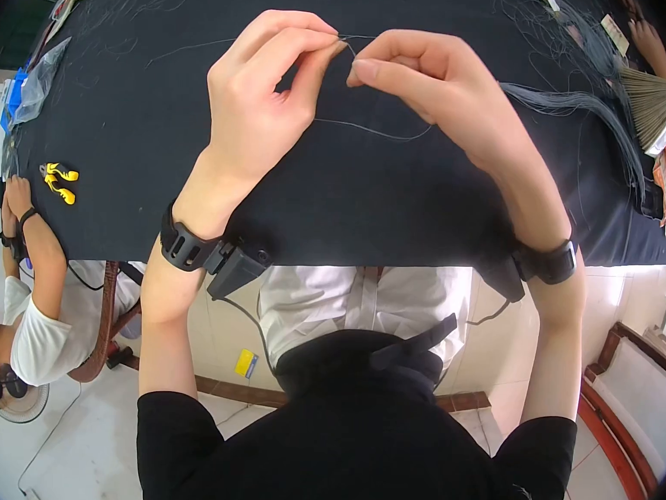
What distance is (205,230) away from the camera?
0.176 metres

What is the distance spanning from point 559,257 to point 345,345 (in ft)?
1.048

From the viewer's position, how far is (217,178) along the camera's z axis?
15.5 centimetres

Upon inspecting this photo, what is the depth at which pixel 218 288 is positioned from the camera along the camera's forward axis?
8.59 inches

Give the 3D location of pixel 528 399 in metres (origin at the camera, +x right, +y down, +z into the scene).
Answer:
(0.199, 0.146, 0.179)

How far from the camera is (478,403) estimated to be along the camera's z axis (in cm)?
86.0

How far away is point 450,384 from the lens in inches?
37.92

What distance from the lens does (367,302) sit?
43.1cm

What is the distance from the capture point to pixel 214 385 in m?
1.129

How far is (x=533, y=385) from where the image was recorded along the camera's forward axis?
0.185 metres

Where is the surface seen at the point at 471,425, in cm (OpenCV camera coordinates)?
(56.0, 68.2, 77.1)

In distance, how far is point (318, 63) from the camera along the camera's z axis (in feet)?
0.397

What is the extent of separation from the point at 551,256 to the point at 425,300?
27.1cm

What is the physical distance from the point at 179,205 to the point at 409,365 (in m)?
0.374

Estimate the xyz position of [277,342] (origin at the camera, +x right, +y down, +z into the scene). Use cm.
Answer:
(-9.4, 15.7, 42.6)
